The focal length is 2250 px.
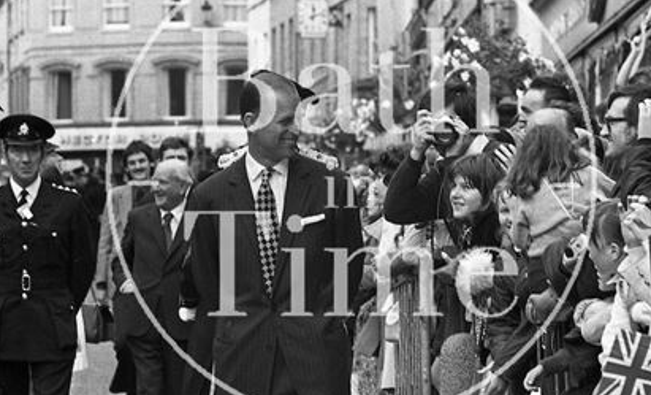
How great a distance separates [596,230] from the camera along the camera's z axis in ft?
29.0

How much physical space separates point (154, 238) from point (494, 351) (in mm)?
5912

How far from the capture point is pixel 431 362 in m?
12.2

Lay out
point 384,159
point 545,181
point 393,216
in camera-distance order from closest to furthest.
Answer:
1. point 545,181
2. point 393,216
3. point 384,159

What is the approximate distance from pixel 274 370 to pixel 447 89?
2936 millimetres

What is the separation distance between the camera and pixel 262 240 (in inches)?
394

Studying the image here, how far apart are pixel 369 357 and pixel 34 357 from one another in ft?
6.88

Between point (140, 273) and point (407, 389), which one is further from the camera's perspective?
point (140, 273)

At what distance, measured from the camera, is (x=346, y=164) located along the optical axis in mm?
42499

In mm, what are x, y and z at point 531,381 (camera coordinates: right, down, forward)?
(877, 782, 9560)

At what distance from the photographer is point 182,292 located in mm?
10437

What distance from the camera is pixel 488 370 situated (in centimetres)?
1067

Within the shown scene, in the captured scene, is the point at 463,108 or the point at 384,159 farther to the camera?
the point at 384,159

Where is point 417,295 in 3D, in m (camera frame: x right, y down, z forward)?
(0.51, 0.54, 12.46)

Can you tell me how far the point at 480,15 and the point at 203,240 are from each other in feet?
95.8

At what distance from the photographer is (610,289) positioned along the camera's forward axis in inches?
350

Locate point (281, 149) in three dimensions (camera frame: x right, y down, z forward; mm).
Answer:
(-198, -212, 10050)

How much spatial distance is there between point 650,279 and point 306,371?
82.0 inches

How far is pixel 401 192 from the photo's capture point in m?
11.5

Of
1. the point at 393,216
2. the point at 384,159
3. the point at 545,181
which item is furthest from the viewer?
the point at 384,159

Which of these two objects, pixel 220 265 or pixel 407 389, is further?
pixel 407 389

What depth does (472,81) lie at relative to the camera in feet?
75.3

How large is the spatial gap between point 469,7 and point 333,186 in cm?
3426
